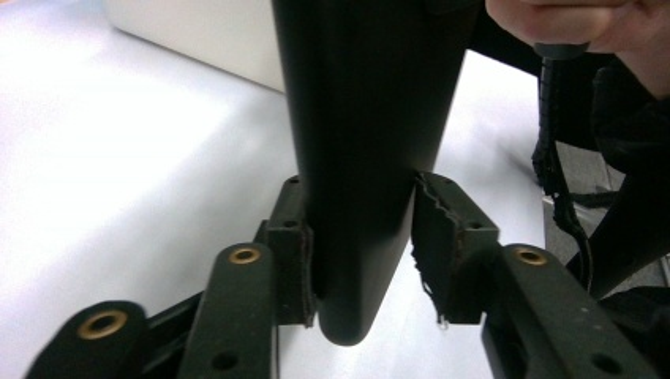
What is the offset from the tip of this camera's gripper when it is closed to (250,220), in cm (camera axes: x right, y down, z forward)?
(-6.2, 1.3, 9.8)

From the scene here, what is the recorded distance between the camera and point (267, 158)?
24.6cm

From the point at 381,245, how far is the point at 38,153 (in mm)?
231

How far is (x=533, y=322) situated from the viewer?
5.6 centimetres

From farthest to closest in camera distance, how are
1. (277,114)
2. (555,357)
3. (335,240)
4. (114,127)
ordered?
(277,114) → (114,127) → (335,240) → (555,357)

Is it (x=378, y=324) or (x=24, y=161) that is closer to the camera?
(x=378, y=324)

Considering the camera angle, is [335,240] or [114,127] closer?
[335,240]

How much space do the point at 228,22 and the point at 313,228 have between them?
0.775ft

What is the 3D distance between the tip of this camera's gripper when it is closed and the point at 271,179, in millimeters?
134

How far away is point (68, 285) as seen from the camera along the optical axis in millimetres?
166

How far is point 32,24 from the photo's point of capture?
0.294 metres

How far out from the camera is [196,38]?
0.922ft

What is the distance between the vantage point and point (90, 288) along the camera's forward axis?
0.550ft

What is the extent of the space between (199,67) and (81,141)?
4.64 inches

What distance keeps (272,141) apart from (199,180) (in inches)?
2.47

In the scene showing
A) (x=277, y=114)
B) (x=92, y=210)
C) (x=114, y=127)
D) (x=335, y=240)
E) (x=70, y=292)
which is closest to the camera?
(x=335, y=240)

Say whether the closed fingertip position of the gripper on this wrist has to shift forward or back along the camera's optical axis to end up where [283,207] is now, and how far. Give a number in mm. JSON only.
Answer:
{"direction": "back", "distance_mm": 24}

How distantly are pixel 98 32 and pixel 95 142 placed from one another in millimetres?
146

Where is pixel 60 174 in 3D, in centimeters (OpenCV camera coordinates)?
(-16.5, -0.9, 20.5)

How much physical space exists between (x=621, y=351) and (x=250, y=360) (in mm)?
55

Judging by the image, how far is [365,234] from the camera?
0.084 meters

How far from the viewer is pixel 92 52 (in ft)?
0.935

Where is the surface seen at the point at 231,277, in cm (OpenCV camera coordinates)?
(-1.9, 1.7, 6.5)

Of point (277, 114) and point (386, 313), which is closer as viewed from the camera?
point (386, 313)

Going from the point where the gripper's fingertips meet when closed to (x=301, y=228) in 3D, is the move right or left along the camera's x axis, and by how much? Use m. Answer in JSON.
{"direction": "left", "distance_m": 0.018}

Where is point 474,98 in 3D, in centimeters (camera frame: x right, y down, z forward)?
(14.8, -9.5, 35.7)

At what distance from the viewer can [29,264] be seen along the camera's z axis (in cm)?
16.9
